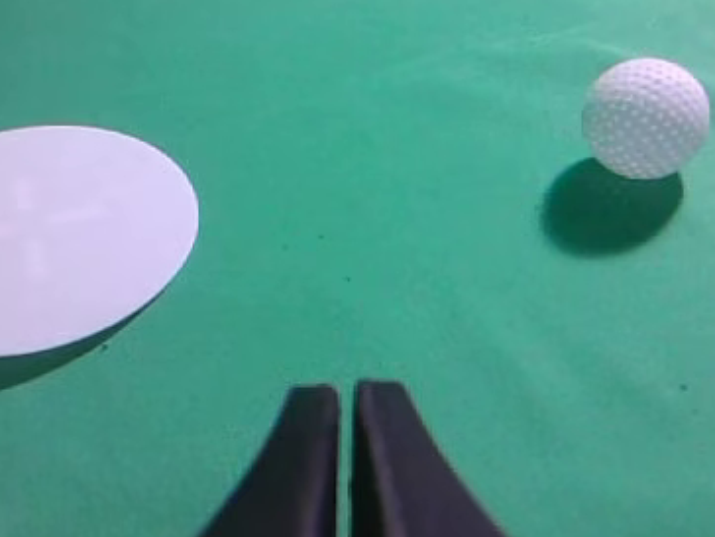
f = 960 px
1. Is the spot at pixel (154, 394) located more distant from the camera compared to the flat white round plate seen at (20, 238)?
No.
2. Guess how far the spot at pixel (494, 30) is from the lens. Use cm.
About 41.6 cm.
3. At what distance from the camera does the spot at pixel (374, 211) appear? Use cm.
About 34.1 cm.
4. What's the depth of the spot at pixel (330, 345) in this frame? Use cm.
About 29.9 cm.
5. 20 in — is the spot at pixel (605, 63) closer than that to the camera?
Yes.
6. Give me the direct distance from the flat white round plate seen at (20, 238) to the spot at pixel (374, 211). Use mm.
About 127 mm.
